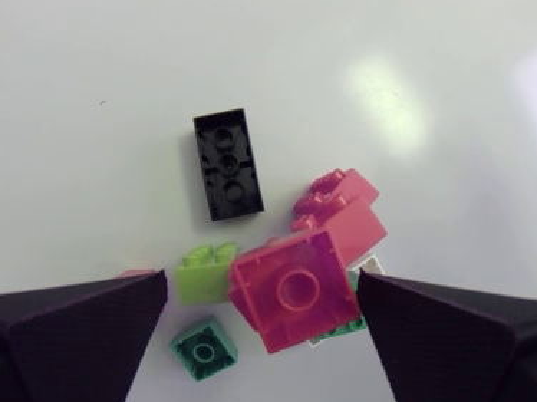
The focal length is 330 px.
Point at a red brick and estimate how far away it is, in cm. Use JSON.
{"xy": [296, 290], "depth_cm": 9.7}
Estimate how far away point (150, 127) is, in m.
0.213
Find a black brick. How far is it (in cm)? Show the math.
Pixel: (229, 165)
Edges: (216, 114), (237, 217)
Apparent span = sqrt((237 - 216)^2 + (217 - 114)^2) = 105 px
Physical span ≈ 6.3 cm
Depth = focal length * physical span / apparent span = 330 * 6.3 / 105 = 19.8 cm
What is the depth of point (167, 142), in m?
0.213
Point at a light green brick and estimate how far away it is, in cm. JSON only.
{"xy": [203, 272], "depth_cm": 14.7}
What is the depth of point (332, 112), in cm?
21.7
